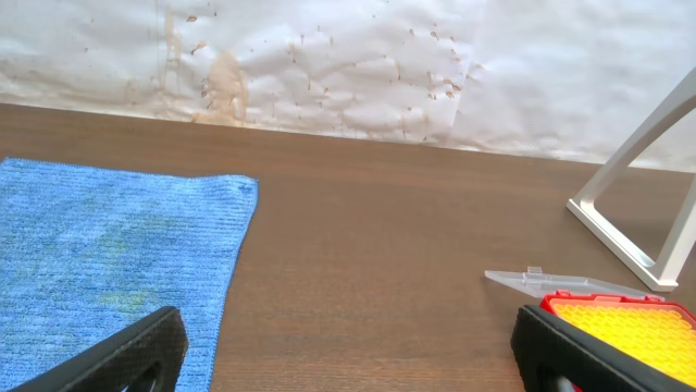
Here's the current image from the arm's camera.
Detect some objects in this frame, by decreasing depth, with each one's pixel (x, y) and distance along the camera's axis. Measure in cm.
- white plastic stand: [661, 274], 37.8 cm
- blue cloth: [86, 253], 31.5 cm
- red and yellow box: [660, 334], 25.7 cm

